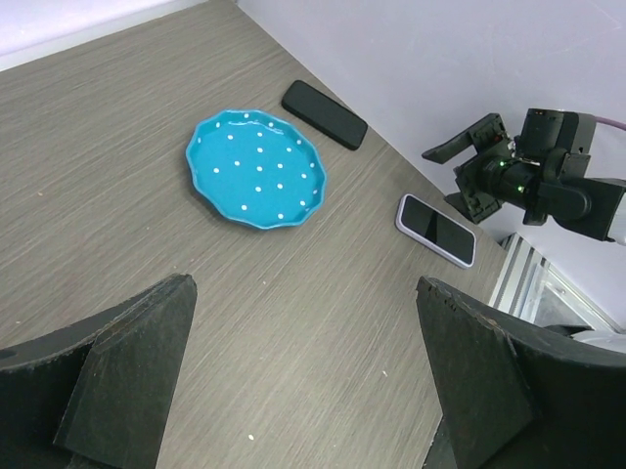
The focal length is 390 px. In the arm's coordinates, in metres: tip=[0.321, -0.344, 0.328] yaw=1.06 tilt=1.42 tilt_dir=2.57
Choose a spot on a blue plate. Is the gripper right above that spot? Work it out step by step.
Blue plate: at (255, 166)
Where the gripper would land: (196, 395)
Offset right in the image ~ 0.036 m
Offset up in the image ~ 0.301 m
Image right, in the arm's axes = (cos(yaw), sin(yaw)) = (cos(1.06), sin(1.06)) = (0.489, 0.872)
Image up, in the arm's axes = (-sin(yaw), cos(yaw)) = (-0.872, 0.489)
Move = offset right * image right + offset up * image up = 0.036 * (0.489, 0.872) + 0.301 * (-0.872, 0.489) = (-0.245, 0.179) m
Goal = tip + move = (0.321, -0.344) + (-0.245, 0.179) = (0.076, -0.165) m
Length of the move = sqrt((-0.245)**2 + 0.179**2) = 0.303 m
Lined up (within 0.02 m)? 0.303 >= 0.02, so no
